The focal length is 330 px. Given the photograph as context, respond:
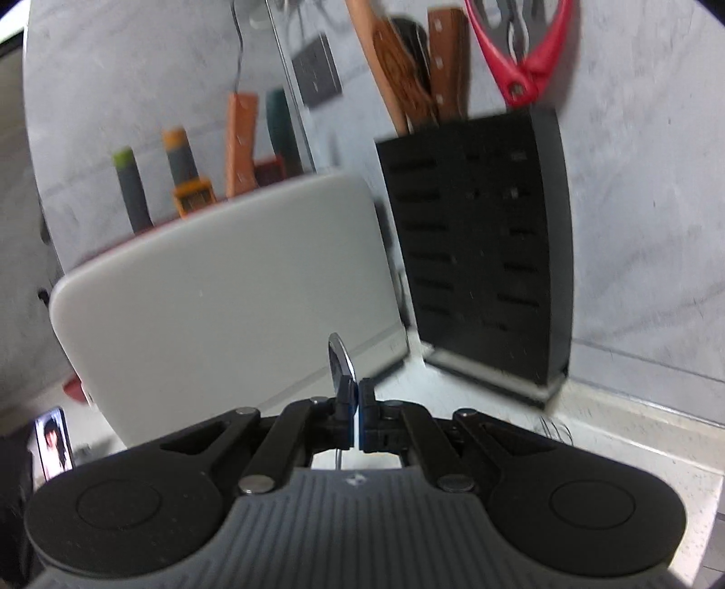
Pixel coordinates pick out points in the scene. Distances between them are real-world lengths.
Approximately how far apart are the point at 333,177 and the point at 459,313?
19.8 centimetres

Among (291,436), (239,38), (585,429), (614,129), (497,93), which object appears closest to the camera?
(291,436)

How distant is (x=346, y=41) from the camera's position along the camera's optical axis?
12.64 inches

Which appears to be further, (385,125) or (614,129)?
(385,125)

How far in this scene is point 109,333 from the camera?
248 millimetres

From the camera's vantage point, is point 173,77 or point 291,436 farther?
point 173,77

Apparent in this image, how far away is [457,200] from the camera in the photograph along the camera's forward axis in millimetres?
261

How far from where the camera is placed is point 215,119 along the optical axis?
15.61 inches

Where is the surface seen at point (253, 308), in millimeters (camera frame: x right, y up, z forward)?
(-104, -4, 332)

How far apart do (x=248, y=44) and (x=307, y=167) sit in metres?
0.234

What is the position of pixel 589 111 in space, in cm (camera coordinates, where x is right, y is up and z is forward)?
(17.2, 14.3, 17.7)

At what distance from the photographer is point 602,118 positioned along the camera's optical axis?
171 millimetres

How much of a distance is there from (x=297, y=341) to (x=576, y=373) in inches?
11.81

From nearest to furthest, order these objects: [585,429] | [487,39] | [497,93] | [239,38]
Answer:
1. [487,39]
2. [497,93]
3. [585,429]
4. [239,38]

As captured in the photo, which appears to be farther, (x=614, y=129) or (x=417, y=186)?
(x=417, y=186)

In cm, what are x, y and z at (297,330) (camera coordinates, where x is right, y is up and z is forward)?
(-6.5, -2.8, 36.9)

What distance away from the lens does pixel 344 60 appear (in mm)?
341

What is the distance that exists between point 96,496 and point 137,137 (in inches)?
18.12

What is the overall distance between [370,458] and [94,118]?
54.4cm

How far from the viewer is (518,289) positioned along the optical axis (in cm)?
24.9

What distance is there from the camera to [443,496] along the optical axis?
52mm

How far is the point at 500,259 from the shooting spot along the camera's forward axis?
253 mm

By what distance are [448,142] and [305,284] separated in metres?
0.207
